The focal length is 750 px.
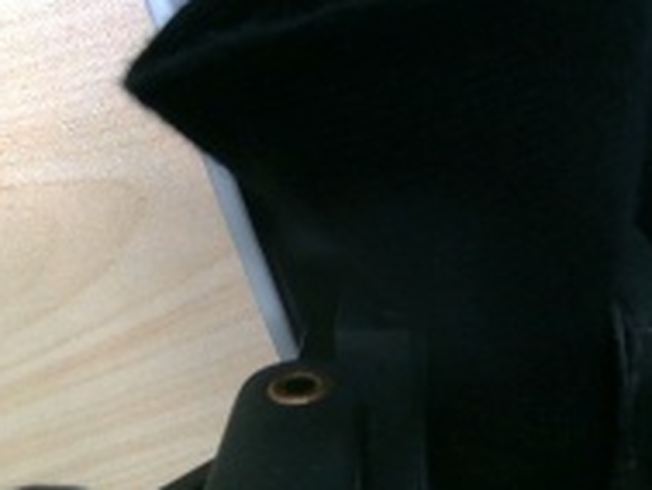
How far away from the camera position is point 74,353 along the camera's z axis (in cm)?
18.1

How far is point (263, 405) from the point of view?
0.07 m

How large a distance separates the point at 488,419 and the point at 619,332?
0.055 ft

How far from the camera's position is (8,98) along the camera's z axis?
0.538 ft

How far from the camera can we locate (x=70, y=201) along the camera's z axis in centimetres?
17.0

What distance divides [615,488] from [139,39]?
12.7 centimetres

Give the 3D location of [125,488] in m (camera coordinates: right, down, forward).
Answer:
(-0.048, 0.059, 0.191)

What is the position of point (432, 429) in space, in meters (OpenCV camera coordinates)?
(0.012, 0.020, 0.082)

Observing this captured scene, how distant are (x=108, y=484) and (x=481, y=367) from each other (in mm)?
139

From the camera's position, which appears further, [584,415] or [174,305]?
[174,305]

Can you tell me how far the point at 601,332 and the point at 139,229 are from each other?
11.9 cm

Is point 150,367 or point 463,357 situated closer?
point 463,357

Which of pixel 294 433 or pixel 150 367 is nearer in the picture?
pixel 294 433

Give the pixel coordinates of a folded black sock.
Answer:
(501, 170)

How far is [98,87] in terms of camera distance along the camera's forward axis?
16.3 cm

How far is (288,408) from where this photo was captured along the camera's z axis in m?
0.07

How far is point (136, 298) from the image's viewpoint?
17.7 cm

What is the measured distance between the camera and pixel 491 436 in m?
0.08
